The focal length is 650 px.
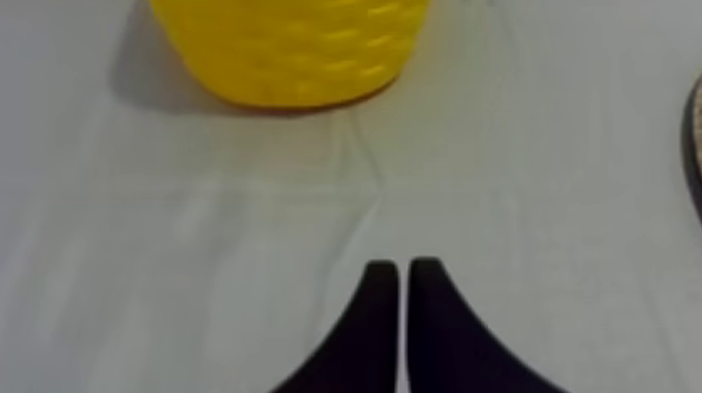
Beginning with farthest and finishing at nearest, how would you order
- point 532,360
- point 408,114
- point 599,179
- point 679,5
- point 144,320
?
point 679,5, point 408,114, point 599,179, point 144,320, point 532,360

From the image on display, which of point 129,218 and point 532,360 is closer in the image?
point 532,360

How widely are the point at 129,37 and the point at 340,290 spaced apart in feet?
0.97

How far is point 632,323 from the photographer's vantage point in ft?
0.99

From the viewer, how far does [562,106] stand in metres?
0.41

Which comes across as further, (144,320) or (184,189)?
(184,189)

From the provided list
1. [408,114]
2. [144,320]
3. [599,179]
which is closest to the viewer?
[144,320]

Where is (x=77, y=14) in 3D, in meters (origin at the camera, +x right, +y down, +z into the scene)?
(-0.247, -0.159, 0.525)

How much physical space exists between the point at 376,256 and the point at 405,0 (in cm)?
14.6

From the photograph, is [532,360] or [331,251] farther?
[331,251]

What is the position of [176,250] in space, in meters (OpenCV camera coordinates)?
(-0.099, 0.031, 0.356)

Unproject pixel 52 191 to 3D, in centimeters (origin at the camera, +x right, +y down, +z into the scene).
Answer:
(-19.6, -0.2, 39.2)

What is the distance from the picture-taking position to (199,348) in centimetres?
31.4

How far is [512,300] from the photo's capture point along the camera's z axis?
31.8cm

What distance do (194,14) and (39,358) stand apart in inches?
8.27

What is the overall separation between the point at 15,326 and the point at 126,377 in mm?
82

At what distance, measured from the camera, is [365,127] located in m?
0.41

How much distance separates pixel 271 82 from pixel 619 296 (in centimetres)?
23.5

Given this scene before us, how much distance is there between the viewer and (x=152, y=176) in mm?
394

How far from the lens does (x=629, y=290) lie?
31.3 cm

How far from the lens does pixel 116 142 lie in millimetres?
416

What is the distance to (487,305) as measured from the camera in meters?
0.32

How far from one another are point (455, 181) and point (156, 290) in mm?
181
